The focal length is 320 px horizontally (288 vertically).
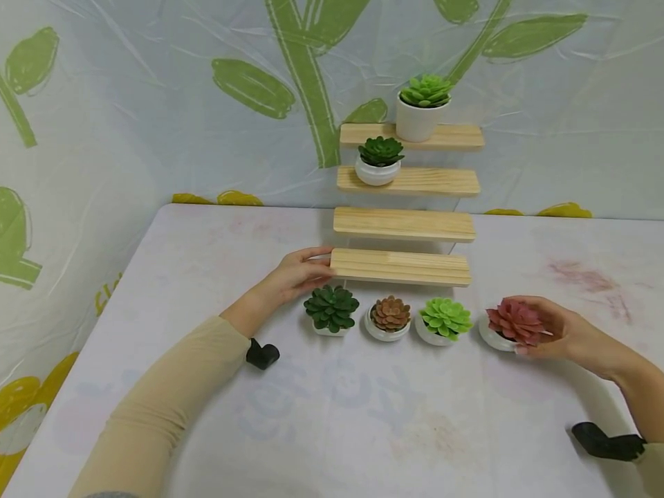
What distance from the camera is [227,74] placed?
42.2 centimetres

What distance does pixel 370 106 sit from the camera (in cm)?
47.9

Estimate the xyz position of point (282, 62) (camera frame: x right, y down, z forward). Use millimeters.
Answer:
(-65, -268, 418)

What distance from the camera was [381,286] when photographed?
51.6cm

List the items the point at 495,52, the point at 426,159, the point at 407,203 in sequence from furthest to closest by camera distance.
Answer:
the point at 407,203, the point at 426,159, the point at 495,52

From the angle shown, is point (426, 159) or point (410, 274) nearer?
point (410, 274)

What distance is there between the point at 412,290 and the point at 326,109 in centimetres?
32.7

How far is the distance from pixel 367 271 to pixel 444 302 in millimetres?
112

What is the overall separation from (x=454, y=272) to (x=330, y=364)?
22.6cm

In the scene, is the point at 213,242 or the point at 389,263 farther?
the point at 213,242

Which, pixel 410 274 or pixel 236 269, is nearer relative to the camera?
pixel 410 274

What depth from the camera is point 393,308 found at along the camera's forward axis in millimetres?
445

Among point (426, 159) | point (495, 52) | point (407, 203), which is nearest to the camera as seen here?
point (495, 52)

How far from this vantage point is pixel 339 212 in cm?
50.0

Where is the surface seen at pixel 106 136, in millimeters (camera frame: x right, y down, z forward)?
(-365, -199, 490)

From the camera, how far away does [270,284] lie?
16.41 inches

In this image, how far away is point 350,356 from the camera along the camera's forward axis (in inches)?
18.06

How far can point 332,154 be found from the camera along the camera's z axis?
21.87 inches

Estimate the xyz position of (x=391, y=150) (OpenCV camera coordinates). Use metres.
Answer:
(0.077, -0.142, 0.436)

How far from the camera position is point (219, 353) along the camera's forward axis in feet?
1.135

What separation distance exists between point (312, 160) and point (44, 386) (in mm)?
590

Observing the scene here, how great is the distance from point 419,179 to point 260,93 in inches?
10.49

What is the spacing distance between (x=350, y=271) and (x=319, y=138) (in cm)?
24.2
